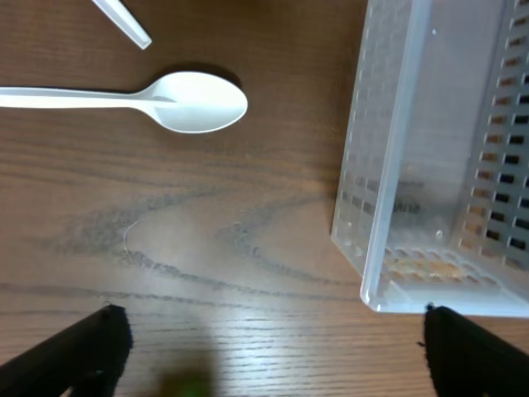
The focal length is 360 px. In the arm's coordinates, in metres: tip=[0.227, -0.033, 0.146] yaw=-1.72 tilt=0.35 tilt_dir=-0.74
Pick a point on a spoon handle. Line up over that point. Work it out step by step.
Spoon handle: at (7, 97)
Going straight down, the gripper lands at: (224, 210)
Error right in the picture: about -0.128 m
Error up in the picture: about 0.072 m
Picture right, in the arm's axes = (cos(yaw), sin(yaw)) = (cos(-1.72), sin(-1.72)) = (-0.149, -0.989)
Picture up, in the arm's axes = (-sin(yaw), cos(yaw)) = (0.989, -0.149)
Move = error right * picture right + error up * picture up = -0.128 * (-0.149, -0.989) + 0.072 * (0.989, -0.149) = (0.090, 0.116) m
Goal = tip + move = (0.227, -0.033) + (0.090, 0.116) = (0.317, 0.083) m
Distance to move = sqrt(0.090^2 + 0.116^2) = 0.147 m
Lined up already (within 0.02 m)? 0.147 >= 0.02, so no
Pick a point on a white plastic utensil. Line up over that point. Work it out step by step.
White plastic utensil: at (123, 23)
Going straight down, the gripper lands at: (224, 210)
Error right in the picture: about -0.060 m
Error up in the picture: about 0.116 m
Picture right, in the arm's axes = (cos(yaw), sin(yaw)) = (cos(-1.72), sin(-1.72)) = (-0.149, -0.989)
Picture up, in the arm's axes = (-sin(yaw), cos(yaw)) = (0.989, -0.149)
Move = error right * picture right + error up * picture up = -0.060 * (-0.149, -0.989) + 0.116 * (0.989, -0.149) = (0.124, 0.042) m
Goal = tip + move = (0.227, -0.033) + (0.124, 0.042) = (0.351, 0.009) m
Distance to move = sqrt(0.124^2 + 0.042^2) = 0.131 m
Lined up already (within 0.02 m)? 0.131 >= 0.02, so no
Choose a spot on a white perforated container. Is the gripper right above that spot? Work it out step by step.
White perforated container: at (486, 121)
Going straight down, the gripper lands at: (224, 210)
Error right in the picture: about 0.193 m
Error up in the picture: about 0.064 m
Picture right, in the arm's axes = (cos(yaw), sin(yaw)) = (cos(-1.72), sin(-1.72)) = (-0.149, -0.989)
Picture up, in the arm's axes = (-sin(yaw), cos(yaw)) = (0.989, -0.149)
Move = error right * picture right + error up * picture up = 0.193 * (-0.149, -0.989) + 0.064 * (0.989, -0.149) = (0.035, -0.200) m
Goal = tip + move = (0.227, -0.033) + (0.035, -0.200) = (0.262, -0.233) m
Distance to move = sqrt(0.035^2 + (-0.200)^2) = 0.203 m
Lined up (within 0.02 m)? 0.203 >= 0.02, so no
